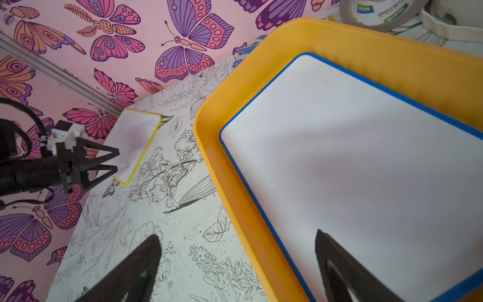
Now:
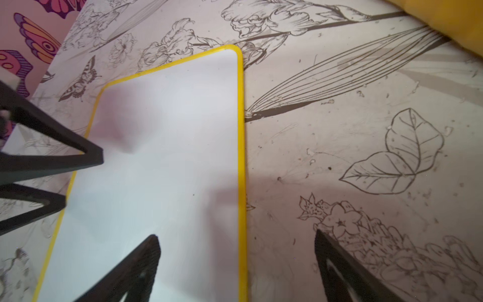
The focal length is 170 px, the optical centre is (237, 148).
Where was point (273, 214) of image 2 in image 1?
[181, 254]
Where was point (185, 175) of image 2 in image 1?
hidden
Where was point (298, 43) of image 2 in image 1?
[198, 167]
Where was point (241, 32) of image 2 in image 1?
[180, 158]
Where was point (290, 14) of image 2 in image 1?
[198, 149]
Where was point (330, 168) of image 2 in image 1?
[200, 231]
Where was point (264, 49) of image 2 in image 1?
[187, 169]
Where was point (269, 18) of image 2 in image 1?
[190, 151]
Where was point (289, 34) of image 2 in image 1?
[196, 161]
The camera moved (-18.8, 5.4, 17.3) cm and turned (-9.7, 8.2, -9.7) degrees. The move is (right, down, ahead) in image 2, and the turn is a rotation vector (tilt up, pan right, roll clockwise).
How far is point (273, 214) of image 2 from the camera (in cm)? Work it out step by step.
Same point in image 1: (181, 254)
Lens distortion: small, but non-square pixels can throw off triangulation
Depth by eye ~ 12.3 cm
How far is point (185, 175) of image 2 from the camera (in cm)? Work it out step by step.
Same point in image 1: hidden, so can't triangulate
Depth by eye ~ 15.7 cm
